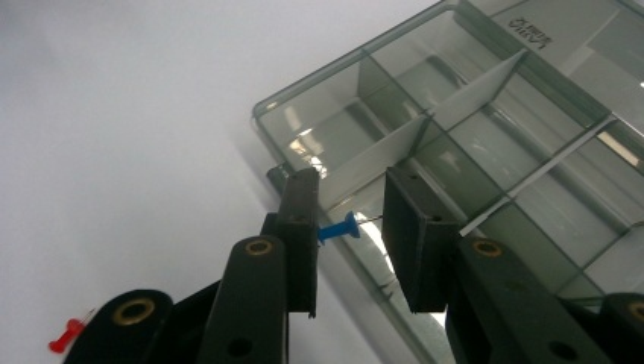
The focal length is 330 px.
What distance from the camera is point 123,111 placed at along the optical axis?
0.664ft

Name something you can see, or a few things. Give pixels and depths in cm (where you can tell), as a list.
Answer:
- blue pushpin (339, 226): 10.1 cm
- clear compartment box (486, 144)

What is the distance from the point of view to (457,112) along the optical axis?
0.572ft

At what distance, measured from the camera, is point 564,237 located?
0.164 metres

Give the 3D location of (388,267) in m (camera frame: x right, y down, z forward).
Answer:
(0.033, 0.042, 0.161)

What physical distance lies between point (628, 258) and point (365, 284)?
12.8cm

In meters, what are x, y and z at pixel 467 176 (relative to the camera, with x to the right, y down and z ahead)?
(0.065, -0.002, 0.148)

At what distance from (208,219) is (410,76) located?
0.482 feet

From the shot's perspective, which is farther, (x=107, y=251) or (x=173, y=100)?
(x=173, y=100)

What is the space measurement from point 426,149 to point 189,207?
127mm

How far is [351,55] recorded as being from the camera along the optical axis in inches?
6.41

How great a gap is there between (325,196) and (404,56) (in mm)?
108

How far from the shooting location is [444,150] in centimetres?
15.2

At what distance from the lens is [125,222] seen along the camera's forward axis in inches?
6.86

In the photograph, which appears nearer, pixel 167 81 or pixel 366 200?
pixel 366 200

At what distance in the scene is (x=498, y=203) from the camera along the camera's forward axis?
5.35 inches

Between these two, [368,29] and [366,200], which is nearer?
[366,200]

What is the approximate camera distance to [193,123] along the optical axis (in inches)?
7.78
